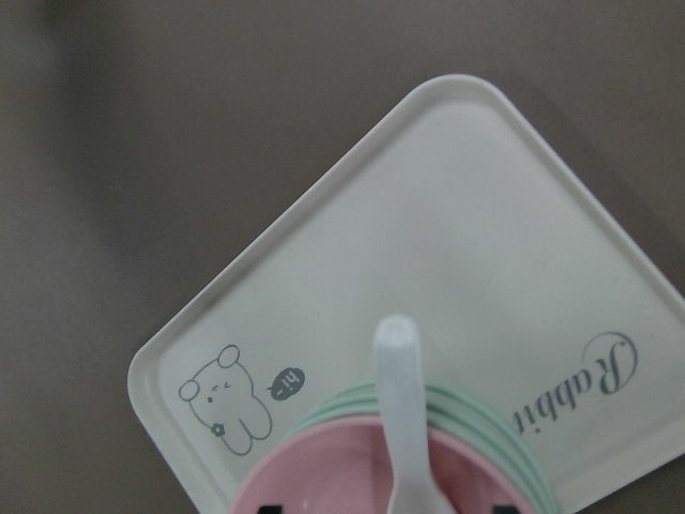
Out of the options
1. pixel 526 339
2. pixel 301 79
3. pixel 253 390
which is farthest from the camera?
pixel 253 390

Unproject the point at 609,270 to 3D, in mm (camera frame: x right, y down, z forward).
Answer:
(131, 7, 244)

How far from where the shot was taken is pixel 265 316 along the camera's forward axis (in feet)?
1.024

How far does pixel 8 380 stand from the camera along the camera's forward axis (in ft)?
1.310

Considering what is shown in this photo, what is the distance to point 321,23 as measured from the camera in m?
0.289

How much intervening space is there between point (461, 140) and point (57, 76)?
29.8 centimetres

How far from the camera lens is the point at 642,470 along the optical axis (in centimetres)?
24.4

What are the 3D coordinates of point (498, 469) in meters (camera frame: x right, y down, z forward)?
(0.065, 0.090, 0.208)

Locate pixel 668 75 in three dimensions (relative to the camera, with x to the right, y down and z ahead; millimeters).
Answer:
(154, -85, 234)

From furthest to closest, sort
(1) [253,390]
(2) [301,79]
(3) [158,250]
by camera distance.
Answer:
1. (3) [158,250]
2. (1) [253,390]
3. (2) [301,79]

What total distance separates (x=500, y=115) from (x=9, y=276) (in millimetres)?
382

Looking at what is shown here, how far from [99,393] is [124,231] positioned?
0.123m

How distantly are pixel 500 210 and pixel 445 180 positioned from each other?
3.3 centimetres

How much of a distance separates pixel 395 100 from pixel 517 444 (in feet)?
0.639

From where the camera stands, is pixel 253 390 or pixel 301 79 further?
pixel 253 390

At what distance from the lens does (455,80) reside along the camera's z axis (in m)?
0.258

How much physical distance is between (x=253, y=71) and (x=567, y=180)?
0.194m

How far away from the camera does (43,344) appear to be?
0.383 meters

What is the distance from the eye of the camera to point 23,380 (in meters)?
0.393

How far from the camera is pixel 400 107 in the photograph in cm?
27.0

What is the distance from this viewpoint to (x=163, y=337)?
33.5 centimetres

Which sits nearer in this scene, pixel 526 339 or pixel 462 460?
pixel 462 460
